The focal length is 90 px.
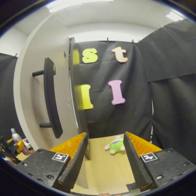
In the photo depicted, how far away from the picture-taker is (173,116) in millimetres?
805

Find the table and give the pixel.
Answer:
[104,168]

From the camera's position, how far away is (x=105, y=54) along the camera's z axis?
107.1cm

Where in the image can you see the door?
(36,90)

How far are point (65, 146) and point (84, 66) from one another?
42.71 inches

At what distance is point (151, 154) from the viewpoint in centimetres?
6.1

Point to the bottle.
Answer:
(16, 138)

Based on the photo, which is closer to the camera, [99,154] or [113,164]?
[113,164]

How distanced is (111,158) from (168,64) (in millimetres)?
1313

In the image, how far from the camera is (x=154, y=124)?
107.2 centimetres

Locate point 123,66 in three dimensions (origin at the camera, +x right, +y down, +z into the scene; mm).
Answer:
(335, -479, 1066)

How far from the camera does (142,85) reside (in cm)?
106.2

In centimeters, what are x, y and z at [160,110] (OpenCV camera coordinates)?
(87.2, 20.5, 100.6)

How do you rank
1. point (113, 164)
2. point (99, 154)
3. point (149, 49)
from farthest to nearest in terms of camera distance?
point (149, 49) > point (99, 154) > point (113, 164)

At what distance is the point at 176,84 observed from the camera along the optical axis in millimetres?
720

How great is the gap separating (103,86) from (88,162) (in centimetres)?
91.9

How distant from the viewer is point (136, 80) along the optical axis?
1.064 meters

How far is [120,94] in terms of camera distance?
104.0 centimetres

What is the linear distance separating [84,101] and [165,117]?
44.03 inches

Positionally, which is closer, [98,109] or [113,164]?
[113,164]
